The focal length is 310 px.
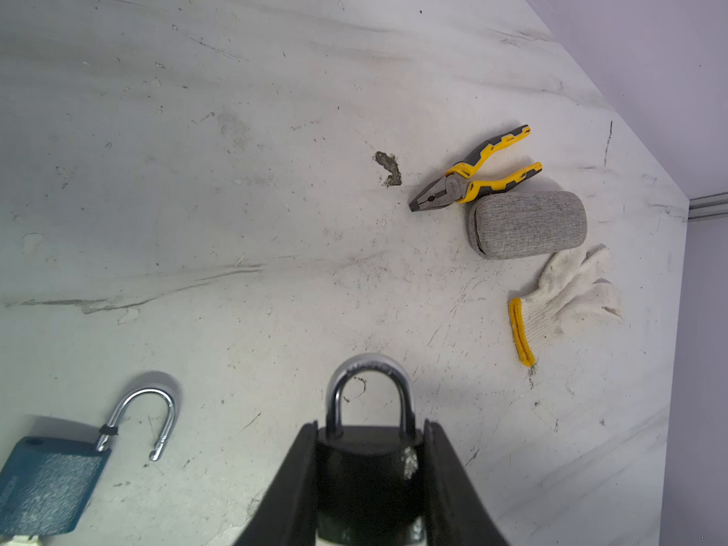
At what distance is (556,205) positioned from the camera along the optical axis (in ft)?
0.99

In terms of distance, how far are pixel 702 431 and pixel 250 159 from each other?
732 millimetres

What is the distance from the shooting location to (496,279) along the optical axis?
31.1cm

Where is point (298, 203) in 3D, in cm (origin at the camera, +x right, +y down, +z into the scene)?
(-4.7, -4.7, 22.5)

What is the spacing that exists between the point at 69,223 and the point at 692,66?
0.65m

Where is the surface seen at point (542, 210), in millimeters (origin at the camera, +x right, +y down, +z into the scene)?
(173, -57, 292)

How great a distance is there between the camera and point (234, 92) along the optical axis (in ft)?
0.69

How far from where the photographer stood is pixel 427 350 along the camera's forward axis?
27.0 centimetres

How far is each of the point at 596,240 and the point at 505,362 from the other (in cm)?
22.5

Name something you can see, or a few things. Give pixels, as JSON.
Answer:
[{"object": "black padlock", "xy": [365, 467]}]

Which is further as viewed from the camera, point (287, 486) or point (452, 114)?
point (452, 114)

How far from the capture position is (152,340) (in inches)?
7.25

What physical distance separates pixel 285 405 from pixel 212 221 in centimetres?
12.5

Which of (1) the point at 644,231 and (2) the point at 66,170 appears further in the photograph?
(1) the point at 644,231

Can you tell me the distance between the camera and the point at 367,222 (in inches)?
9.78

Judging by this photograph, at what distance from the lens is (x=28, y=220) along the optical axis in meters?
0.16

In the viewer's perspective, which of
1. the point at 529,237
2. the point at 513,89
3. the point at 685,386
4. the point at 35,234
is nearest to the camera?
the point at 35,234

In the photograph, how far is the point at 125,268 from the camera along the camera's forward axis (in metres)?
0.18
